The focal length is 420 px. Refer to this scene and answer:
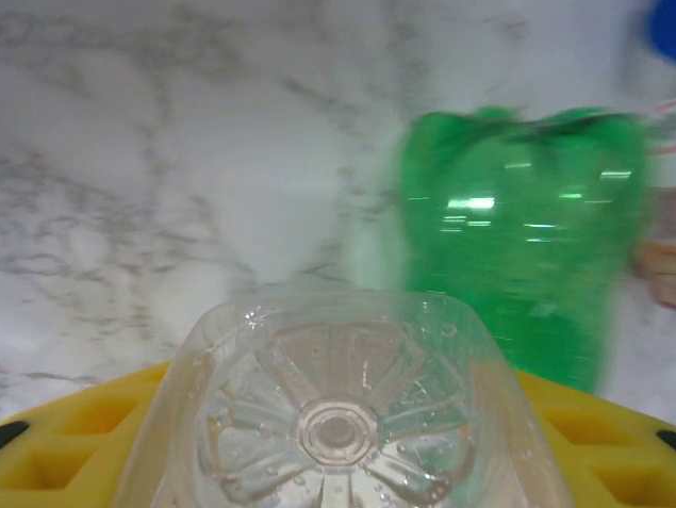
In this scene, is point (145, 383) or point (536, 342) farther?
point (536, 342)

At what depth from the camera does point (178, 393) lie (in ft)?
0.250

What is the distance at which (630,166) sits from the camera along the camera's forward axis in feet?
0.339

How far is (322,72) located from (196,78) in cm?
3.2

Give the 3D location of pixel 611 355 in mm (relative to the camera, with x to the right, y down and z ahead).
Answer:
(169, 62, 255)

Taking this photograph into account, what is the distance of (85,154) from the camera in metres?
0.087

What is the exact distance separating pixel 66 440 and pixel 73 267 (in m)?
0.043

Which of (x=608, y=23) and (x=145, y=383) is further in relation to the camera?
(x=608, y=23)

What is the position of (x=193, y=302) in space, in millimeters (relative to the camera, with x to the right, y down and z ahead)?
(-38, 13, 108)

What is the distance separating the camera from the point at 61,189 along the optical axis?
8.6 cm

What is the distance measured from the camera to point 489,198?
106 mm

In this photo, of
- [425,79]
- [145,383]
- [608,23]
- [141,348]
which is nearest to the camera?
[145,383]

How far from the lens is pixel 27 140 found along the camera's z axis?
0.081 metres

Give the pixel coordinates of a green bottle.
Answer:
(524,255)

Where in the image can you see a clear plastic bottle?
[338,425]

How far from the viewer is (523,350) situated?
4.46 inches

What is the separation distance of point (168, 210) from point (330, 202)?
44 mm

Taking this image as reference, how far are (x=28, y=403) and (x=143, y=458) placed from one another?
0.171ft

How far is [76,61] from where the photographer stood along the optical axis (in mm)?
81
